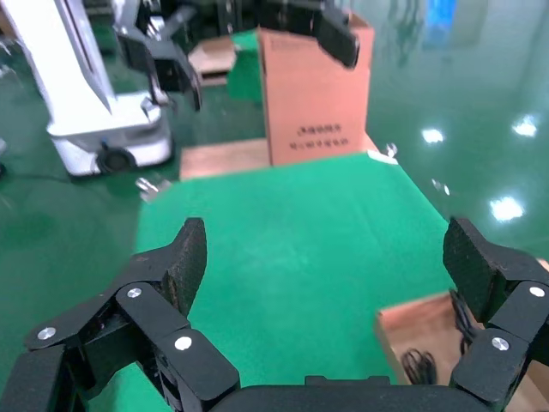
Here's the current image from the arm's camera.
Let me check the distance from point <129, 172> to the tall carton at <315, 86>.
Close to 121 cm.

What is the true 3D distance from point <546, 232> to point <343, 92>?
Best guess: 96 cm.

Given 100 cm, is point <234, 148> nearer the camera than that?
Nope.

